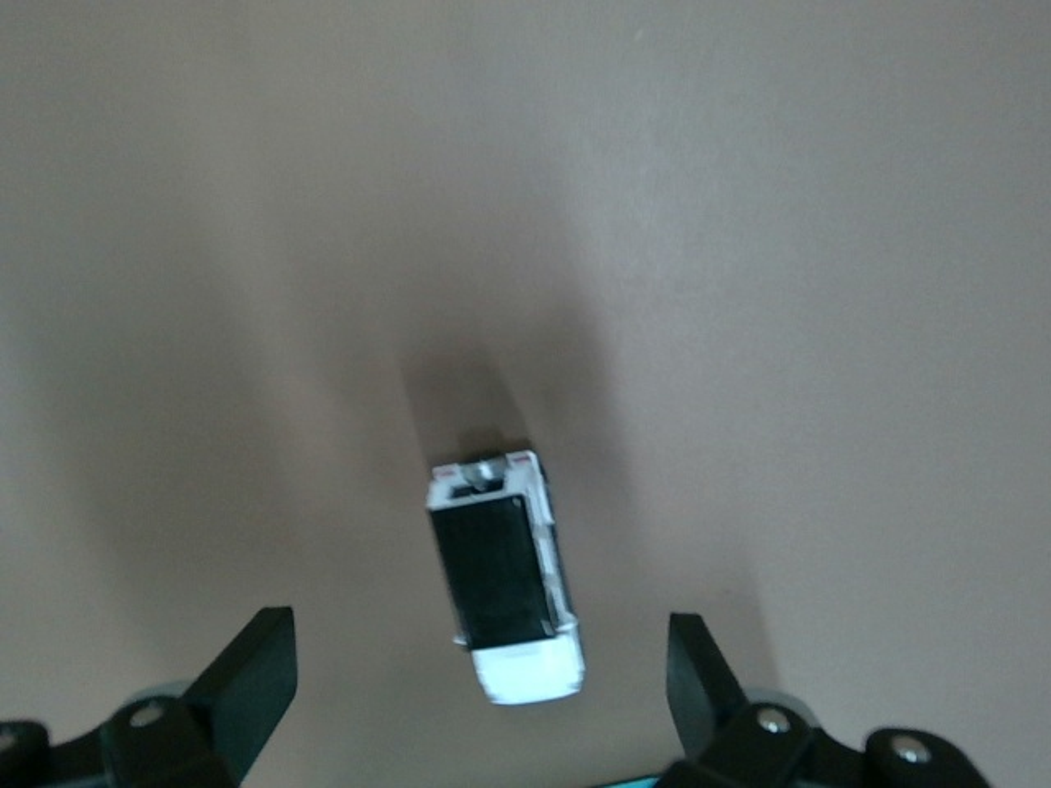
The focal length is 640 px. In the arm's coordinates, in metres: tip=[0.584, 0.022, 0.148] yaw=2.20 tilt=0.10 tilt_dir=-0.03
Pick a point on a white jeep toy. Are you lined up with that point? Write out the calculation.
White jeep toy: pixel (500, 577)
Where the gripper would land: (516, 494)
Error right in the picture ≈ -0.007 m
Error up in the picture ≈ -0.037 m
Picture right, in the arm's axes = (cos(yaw), sin(yaw)) = (cos(2.20), sin(2.20)) = (-0.589, 0.808)
Picture up, in the arm's axes = (-sin(yaw), cos(yaw)) = (-0.808, -0.589)
Move = error right · picture right + error up · picture up = -0.007 · (-0.589, 0.808) + (-0.037) · (-0.808, -0.589) = (0.034, 0.016) m
Goal = tip + move = (0.584, 0.022) + (0.034, 0.016) = (0.618, 0.038) m
Length of the move = √(0.034² + 0.016²) = 0.038 m
Lined up (within 0.02 m)? 0.038 ≥ 0.02, so no
